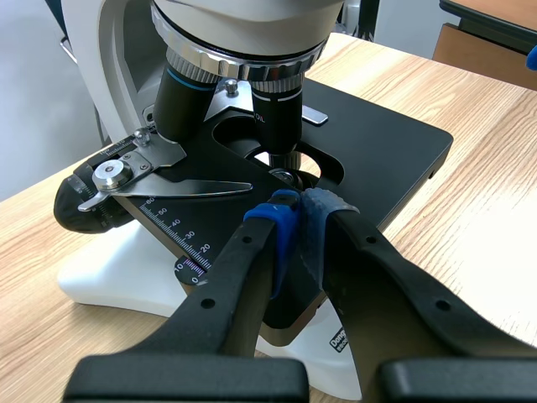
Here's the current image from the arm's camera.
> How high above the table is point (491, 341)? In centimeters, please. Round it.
Its height is 23 centimetres.
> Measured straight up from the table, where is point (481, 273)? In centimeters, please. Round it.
It's 0 centimetres up.
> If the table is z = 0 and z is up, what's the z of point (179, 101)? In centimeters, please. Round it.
Its height is 22 centimetres.
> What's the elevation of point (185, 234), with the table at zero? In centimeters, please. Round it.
Its height is 19 centimetres.
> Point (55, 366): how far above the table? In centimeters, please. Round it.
It's 0 centimetres up.
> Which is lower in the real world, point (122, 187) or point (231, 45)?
Point (122, 187) is lower.
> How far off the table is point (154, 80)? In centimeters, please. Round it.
Its height is 20 centimetres.
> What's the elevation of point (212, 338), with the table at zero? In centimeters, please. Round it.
Its height is 23 centimetres.
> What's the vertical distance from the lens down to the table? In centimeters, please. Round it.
The camera is at 29 centimetres.
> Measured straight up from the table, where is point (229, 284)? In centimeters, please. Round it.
Its height is 23 centimetres.
